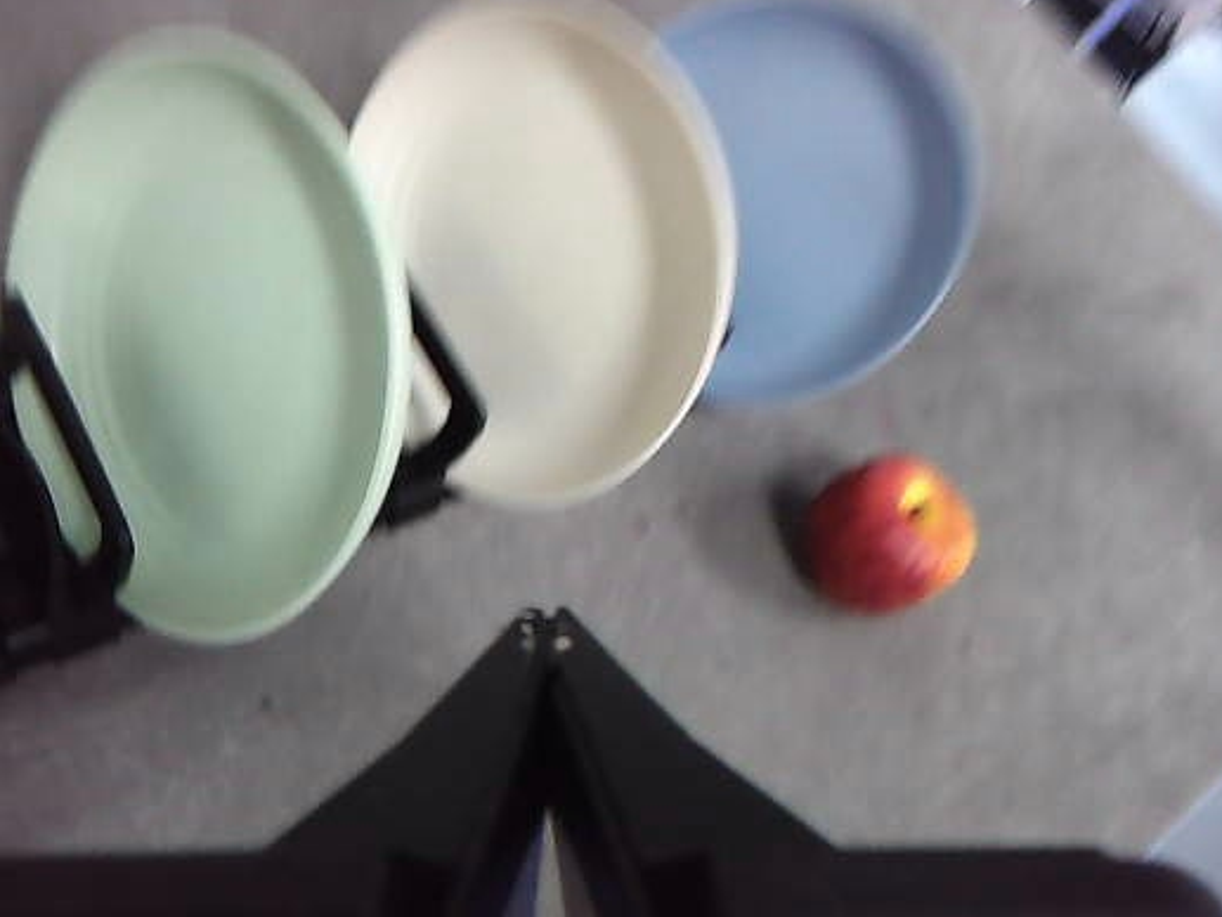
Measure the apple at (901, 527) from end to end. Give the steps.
Physical size ≈ 8.0 cm
Edge pixels: (810, 573), (964, 496)
Apparent size = √((964 − 810)² + (573 − 496)²) = 172 px
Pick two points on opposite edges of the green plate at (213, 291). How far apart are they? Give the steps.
Physical size ≈ 18.8 cm
Edge pixels: (125, 46), (315, 593)
Apparent size = √((315 − 125)² + (593 − 46)²) = 579 px
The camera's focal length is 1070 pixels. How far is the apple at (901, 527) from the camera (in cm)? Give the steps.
Distance = focal length × physical size ÷ apparent size = 1070 × 8.0 ÷ 172 = 49.8 cm
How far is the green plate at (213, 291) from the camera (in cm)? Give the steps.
Distance = focal length × physical size ÷ apparent size = 1070 × 18.8 ÷ 579 = 34.7 cm
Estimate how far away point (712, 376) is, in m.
0.525
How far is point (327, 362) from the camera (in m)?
0.328
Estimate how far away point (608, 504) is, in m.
0.509
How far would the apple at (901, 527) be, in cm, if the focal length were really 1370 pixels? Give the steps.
Distance = focal length × physical size ÷ apparent size = 1370 × 8.0 ÷ 172 = 63.7 cm
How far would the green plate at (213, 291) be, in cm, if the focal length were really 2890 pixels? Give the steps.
Distance = focal length × physical size ÷ apparent size = 2890 × 18.8 ÷ 579 = 93.8 cm
